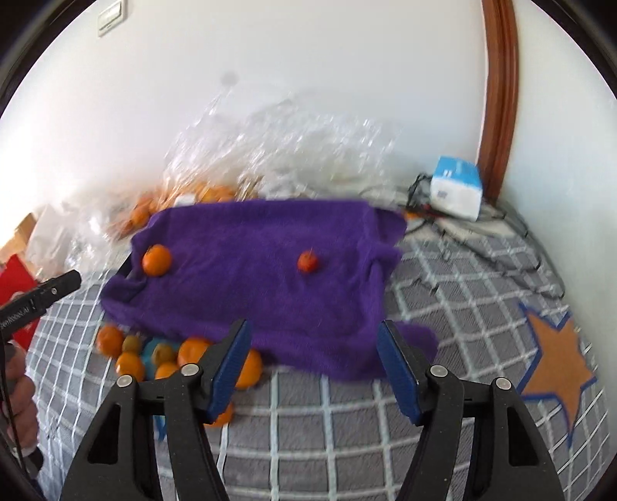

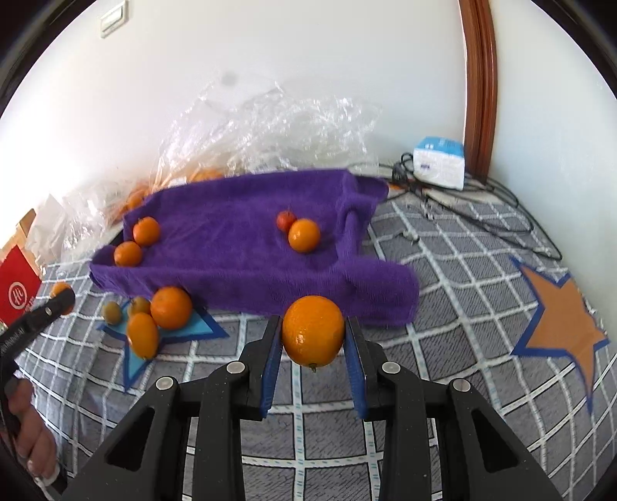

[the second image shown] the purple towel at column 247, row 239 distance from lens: 258 millimeters
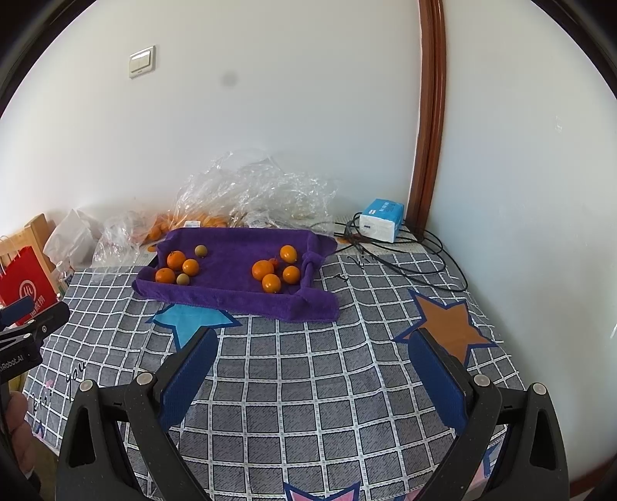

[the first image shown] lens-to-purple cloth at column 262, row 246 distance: 300 millimeters
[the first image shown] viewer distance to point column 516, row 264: 249 millimeters
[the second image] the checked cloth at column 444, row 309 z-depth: 163 millimeters
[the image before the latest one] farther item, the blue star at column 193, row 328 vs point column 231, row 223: Point column 231, row 223
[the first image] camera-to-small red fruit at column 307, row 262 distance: 253 millimeters
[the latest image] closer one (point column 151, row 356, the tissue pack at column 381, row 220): Point column 151, row 356
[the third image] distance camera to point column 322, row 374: 282 millimeters
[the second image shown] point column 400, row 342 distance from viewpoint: 153 millimeters
